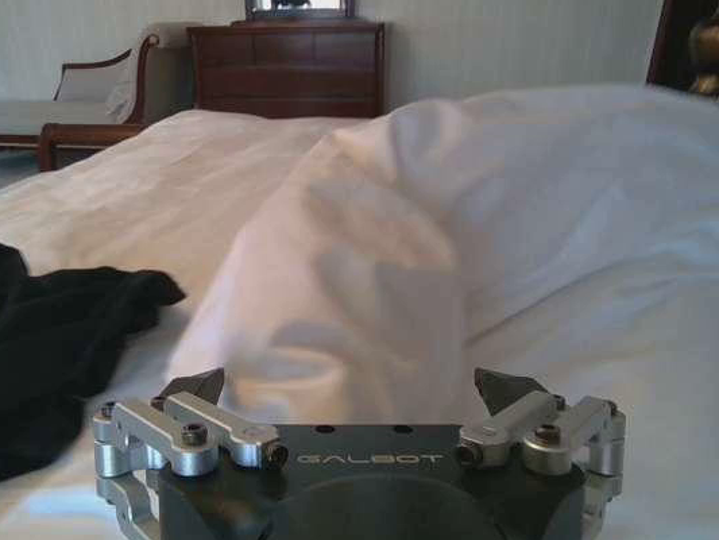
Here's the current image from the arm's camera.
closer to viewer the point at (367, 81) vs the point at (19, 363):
the point at (19, 363)
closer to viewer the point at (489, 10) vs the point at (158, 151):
the point at (158, 151)
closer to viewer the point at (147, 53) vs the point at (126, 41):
the point at (147, 53)
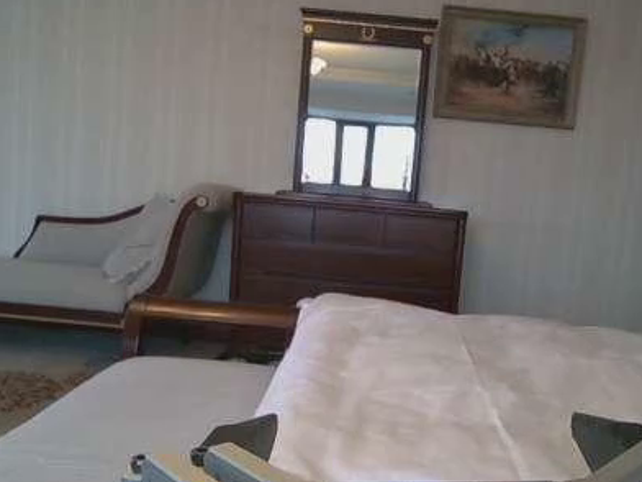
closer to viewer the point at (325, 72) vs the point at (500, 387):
the point at (500, 387)
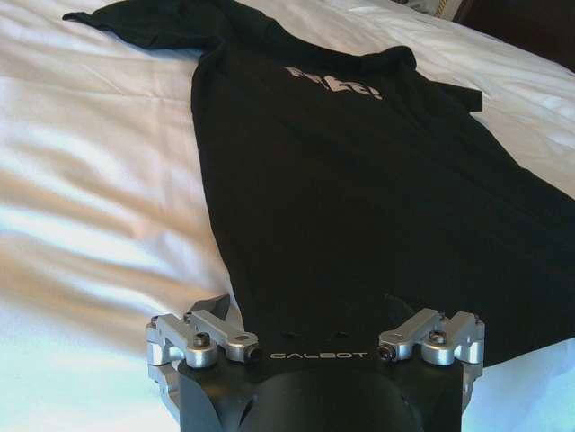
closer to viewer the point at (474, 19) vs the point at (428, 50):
the point at (428, 50)
